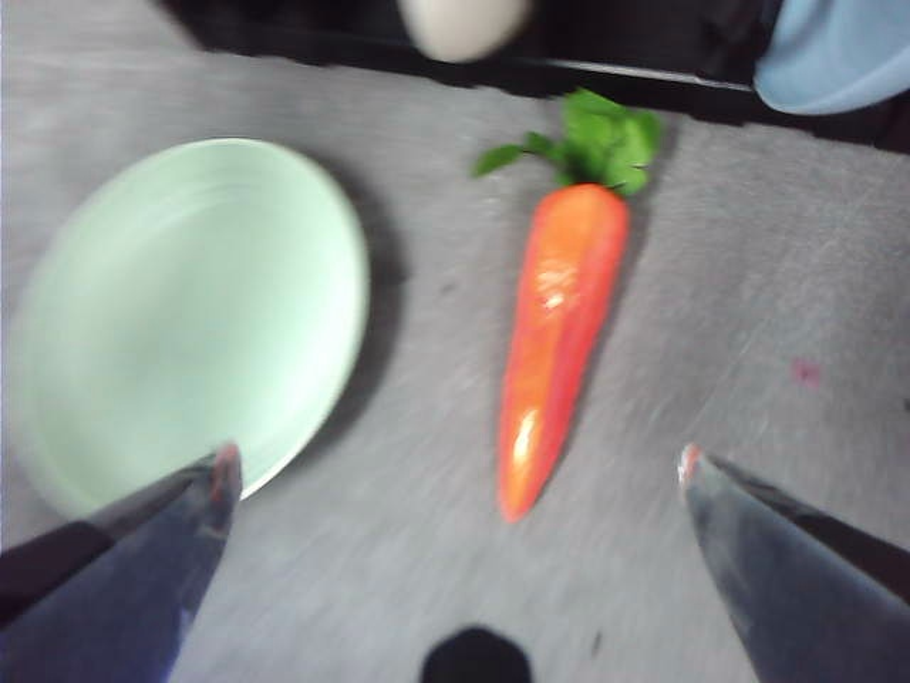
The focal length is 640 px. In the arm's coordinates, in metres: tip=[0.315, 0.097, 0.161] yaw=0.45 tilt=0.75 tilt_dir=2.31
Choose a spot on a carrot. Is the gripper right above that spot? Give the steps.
Carrot: at (559, 342)
Going straight down, the gripper lands at: (551, 518)
Error right in the picture ≈ 0.010 m
Error up in the picture ≈ 0.066 m
Picture right, in the arm's axes = (cos(yaw), sin(yaw)) = (cos(0.45), sin(0.45)) = (0.900, 0.435)
Picture up, in the arm's axes = (-sin(yaw), cos(yaw)) = (-0.435, 0.900)
Move = error right · picture right + error up · picture up = 0.010 · (0.900, 0.435) + 0.066 · (-0.435, 0.900) = (-0.020, 0.064) m
Target = tip + move = (0.315, 0.097) + (-0.020, 0.064) = (0.295, 0.161) m
Length of the move = √((-0.020)² + 0.064²) = 0.067 m
Lined up (within 0.02 m)? 0.067 ≥ 0.02, so no
